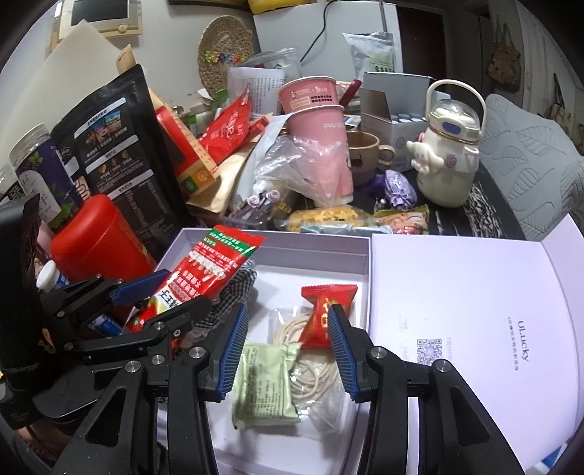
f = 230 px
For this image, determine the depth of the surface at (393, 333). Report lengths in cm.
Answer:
~13.3 centimetres
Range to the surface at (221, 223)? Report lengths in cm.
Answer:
~27.8 centimetres
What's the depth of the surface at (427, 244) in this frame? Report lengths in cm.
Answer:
~17.4 centimetres
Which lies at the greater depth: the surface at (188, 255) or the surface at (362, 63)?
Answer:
the surface at (362, 63)
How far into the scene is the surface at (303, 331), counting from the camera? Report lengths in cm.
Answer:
~17.1 centimetres
